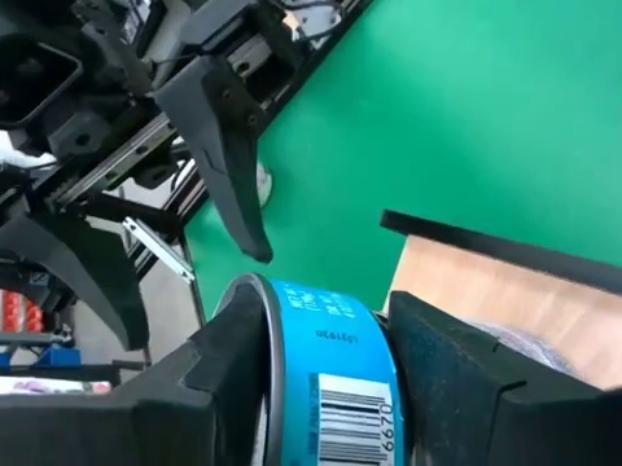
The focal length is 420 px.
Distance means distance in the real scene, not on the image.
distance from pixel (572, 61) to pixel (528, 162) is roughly 9.6 cm
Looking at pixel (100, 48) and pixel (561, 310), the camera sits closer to pixel (100, 48).
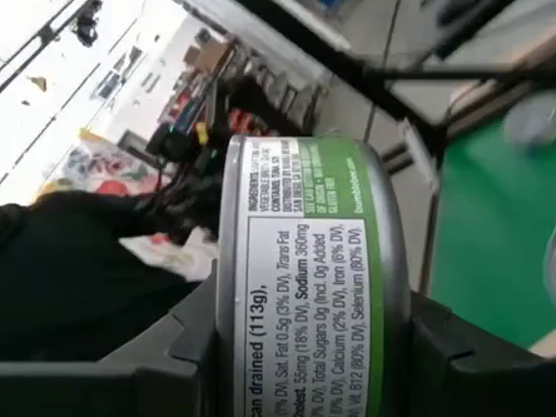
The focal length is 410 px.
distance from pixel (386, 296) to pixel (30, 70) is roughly 456.6 cm
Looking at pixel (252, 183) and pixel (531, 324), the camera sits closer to pixel (252, 183).
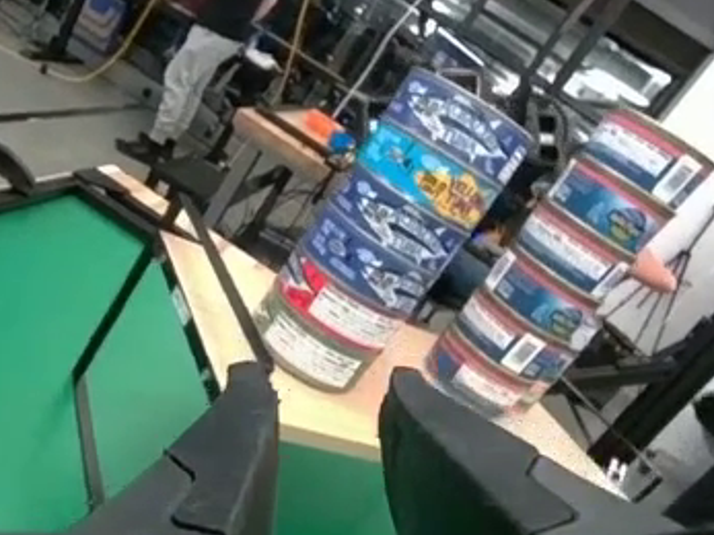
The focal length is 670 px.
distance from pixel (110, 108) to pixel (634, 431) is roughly 417.0 cm
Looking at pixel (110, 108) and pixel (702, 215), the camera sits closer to pixel (110, 108).
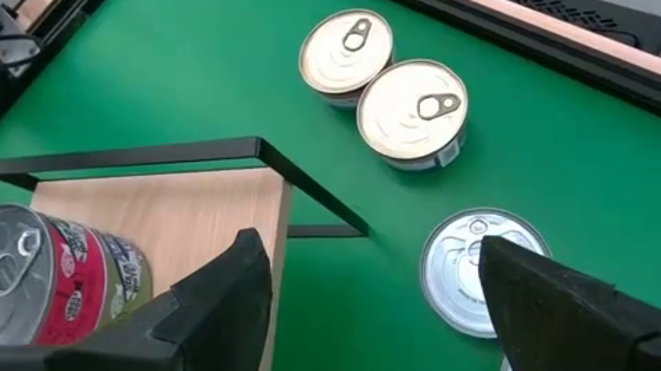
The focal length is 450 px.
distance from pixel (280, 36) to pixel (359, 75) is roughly 15.7 cm
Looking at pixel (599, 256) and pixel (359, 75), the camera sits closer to pixel (599, 256).
